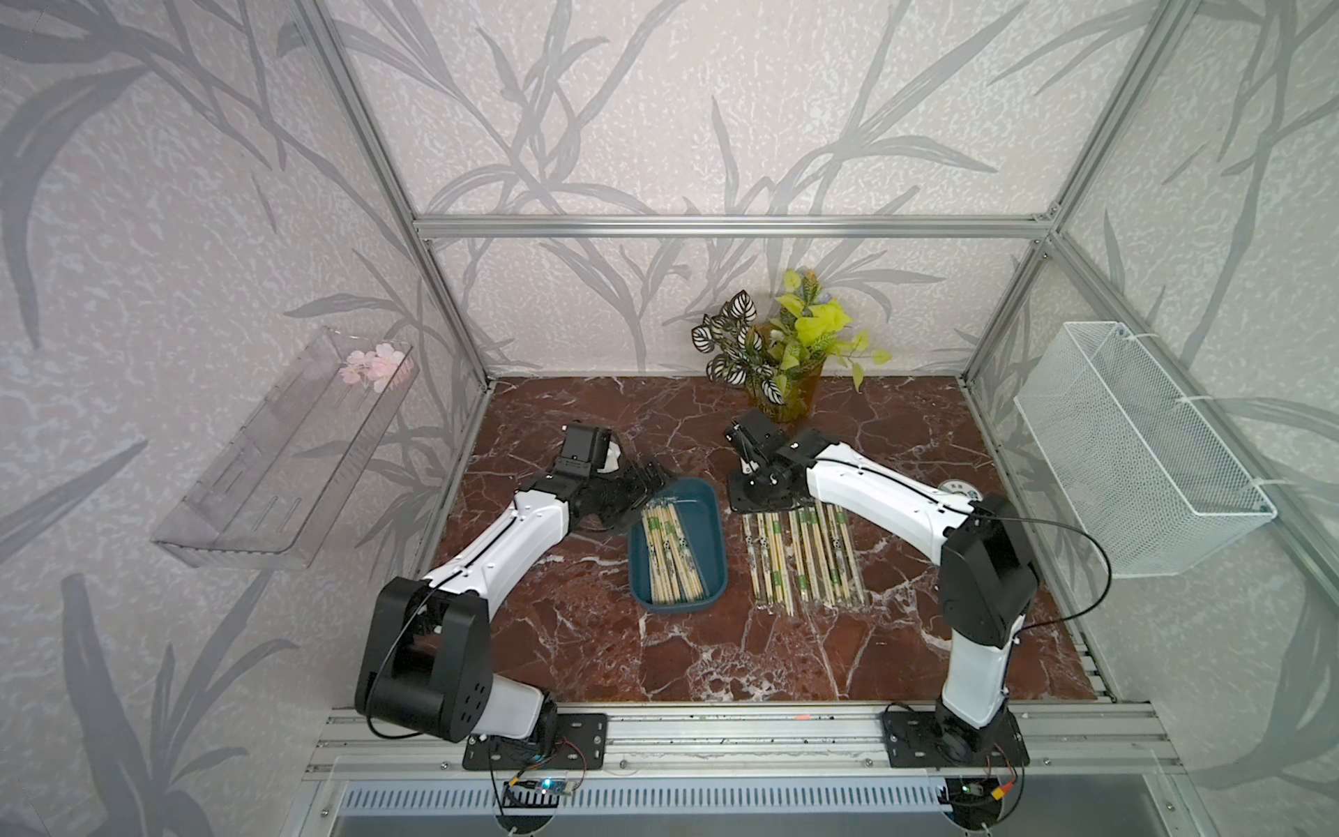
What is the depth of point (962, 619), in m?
0.511
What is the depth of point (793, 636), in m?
0.852
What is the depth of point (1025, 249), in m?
1.017
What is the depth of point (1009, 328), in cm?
112.4
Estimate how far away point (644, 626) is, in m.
0.862
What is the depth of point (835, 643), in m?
0.845
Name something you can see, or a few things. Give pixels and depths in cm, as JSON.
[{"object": "pink artificial flower", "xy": [375, 369], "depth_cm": 77.7}, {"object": "green artificial plant", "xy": [803, 329], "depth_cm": 97.9}]
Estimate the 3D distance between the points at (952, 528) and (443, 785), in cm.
76.4
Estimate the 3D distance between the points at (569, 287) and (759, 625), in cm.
76.4
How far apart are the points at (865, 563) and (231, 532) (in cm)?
92.4
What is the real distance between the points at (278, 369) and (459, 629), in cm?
51.0
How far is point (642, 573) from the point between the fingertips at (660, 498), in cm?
15.0
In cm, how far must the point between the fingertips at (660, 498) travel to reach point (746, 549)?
19.8
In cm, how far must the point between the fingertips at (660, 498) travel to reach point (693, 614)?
20.6
